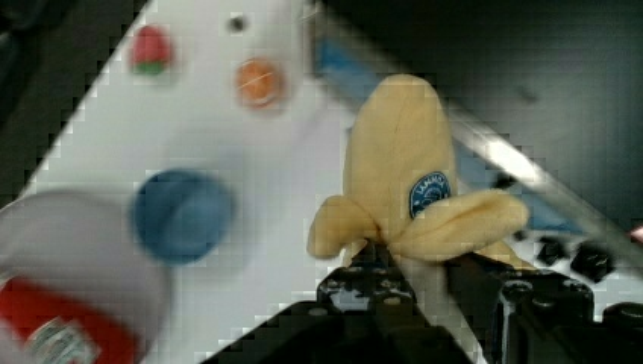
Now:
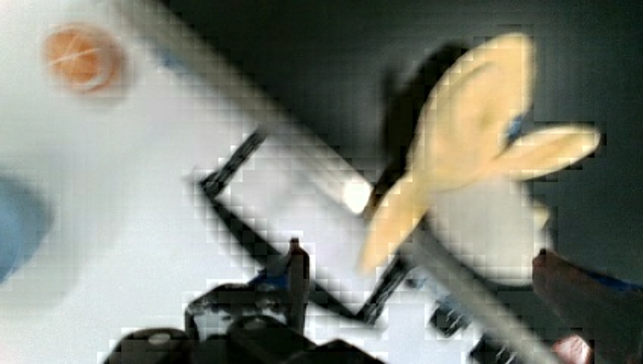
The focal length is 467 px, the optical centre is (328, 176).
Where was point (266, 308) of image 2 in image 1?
on the gripper
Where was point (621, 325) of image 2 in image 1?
on the gripper
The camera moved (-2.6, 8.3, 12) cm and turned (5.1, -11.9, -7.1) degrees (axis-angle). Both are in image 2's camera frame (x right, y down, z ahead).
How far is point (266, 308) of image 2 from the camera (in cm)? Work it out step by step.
Match in image 1: it moves with the camera, so can't triangulate
Depth by eye ≈ 11.3 cm
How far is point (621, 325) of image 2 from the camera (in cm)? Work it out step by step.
Match in image 1: it moves with the camera, so can't triangulate
Depth by eye ≈ 12.1 cm
